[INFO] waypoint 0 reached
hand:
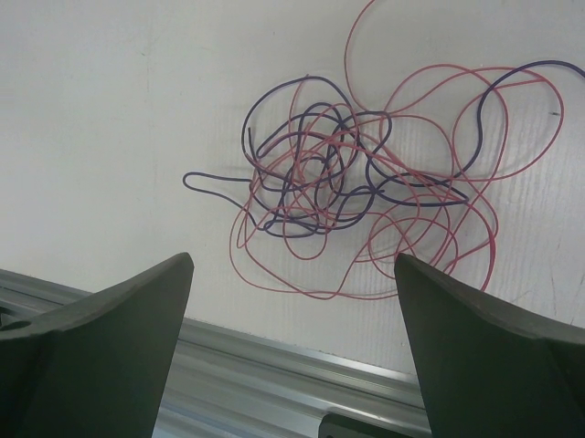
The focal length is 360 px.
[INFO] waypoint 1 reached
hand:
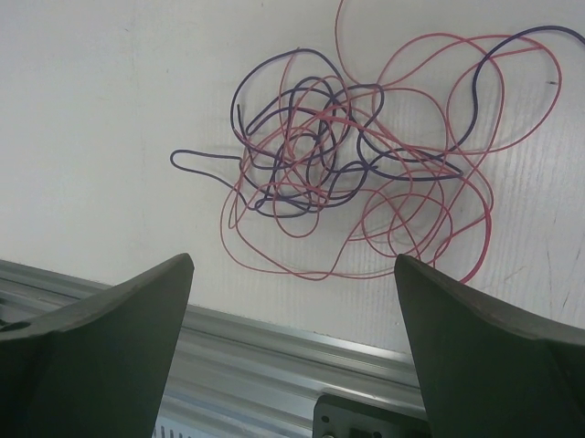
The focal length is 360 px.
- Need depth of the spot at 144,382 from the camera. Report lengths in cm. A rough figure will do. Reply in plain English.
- 10cm.
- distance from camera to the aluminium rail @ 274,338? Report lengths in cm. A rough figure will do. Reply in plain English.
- Its depth is about 29cm.
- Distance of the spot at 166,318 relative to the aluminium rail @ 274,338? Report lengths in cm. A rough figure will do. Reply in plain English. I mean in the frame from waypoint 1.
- About 19cm, straight-line.
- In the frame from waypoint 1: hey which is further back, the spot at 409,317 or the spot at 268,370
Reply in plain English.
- The spot at 268,370 is further away.
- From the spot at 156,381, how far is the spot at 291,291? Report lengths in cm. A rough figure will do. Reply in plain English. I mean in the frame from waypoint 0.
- I'd say 17cm.
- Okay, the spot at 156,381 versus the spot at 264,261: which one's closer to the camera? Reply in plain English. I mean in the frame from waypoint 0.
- I'd say the spot at 156,381.
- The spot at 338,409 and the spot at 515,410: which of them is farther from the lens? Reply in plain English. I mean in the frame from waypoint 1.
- Farther: the spot at 338,409
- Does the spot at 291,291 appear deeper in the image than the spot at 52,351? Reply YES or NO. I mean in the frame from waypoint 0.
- YES.
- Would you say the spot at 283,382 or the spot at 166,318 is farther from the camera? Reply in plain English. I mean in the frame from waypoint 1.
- The spot at 283,382 is further.
